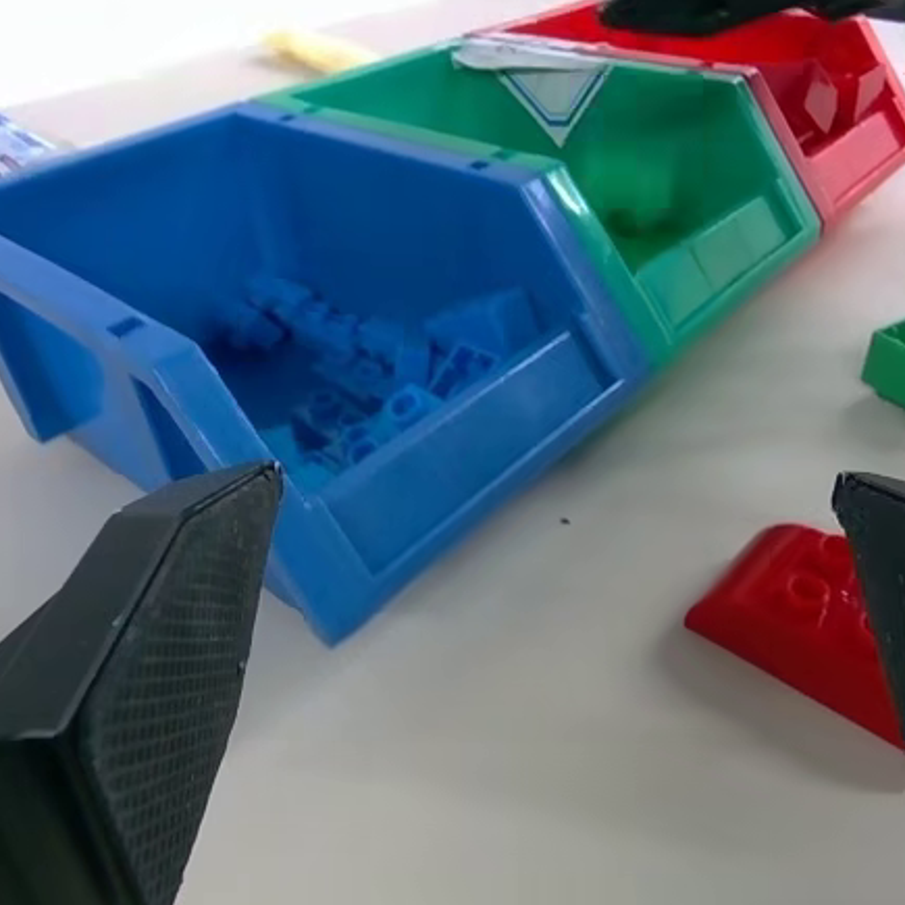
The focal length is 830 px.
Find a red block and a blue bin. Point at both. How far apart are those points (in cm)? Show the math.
Red block: pixel (783, 608), depth ≈ 17.8 cm
Blue bin: pixel (242, 283), depth ≈ 28.9 cm
Gap in the image plane ≈ 17.9 cm
Depth gap = 28.9 - 17.8 = 11.1 cm
Distance = √(gap in the image plane² + depth gap²) = √(17.9² + 11.1²) = 21.1 cm
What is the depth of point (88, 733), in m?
0.06
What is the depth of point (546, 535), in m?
0.21
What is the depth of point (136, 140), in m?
0.26
